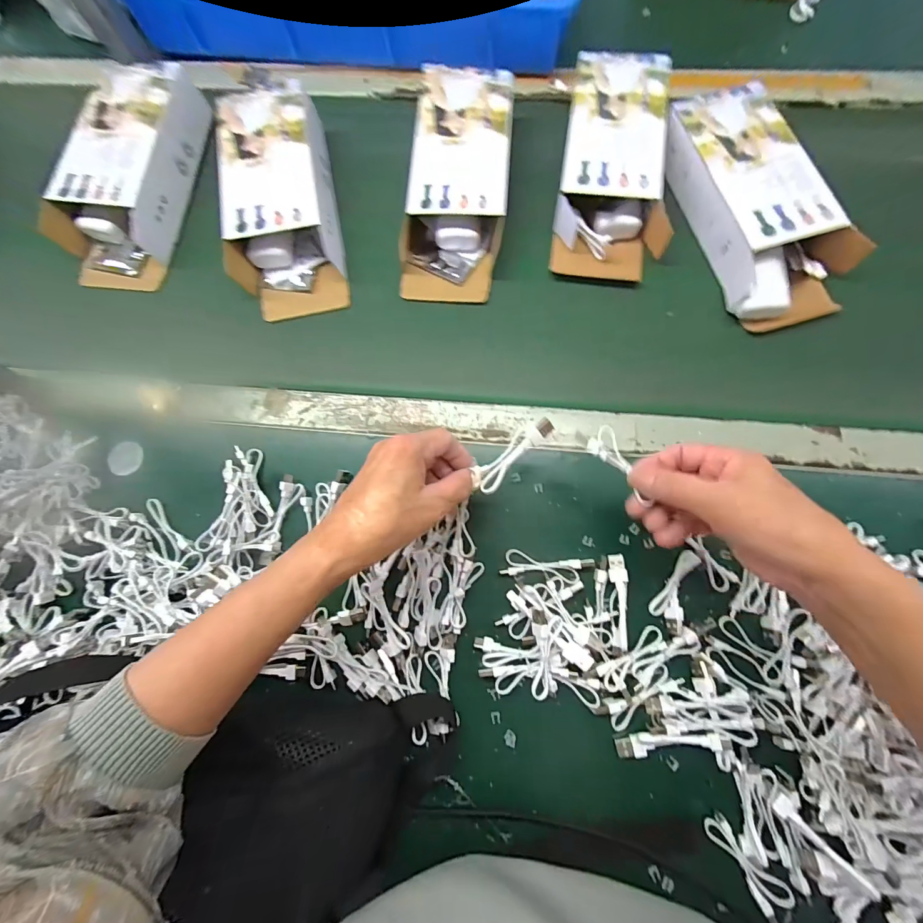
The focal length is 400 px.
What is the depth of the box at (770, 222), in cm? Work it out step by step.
Endpoints: (714, 91), (819, 318)
Actual span ≈ 25.9 cm
Span in the image = sqrt((819 - 714)^2 + (318 - 91)^2) = 250 px
Distance from the camera = focal length * actual span / span in the image = 400 * 25.9 / 250 = 41.4 cm
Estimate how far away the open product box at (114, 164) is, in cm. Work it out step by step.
Endpoints: (160, 63), (89, 288)
Actual span ≈ 27.2 cm
Span in the image = sqrt((160 - 89)^2 + (288 - 63)^2) = 236 px
Distance from the camera = focal length * actual span / span in the image = 400 * 27.2 / 236 = 46.1 cm
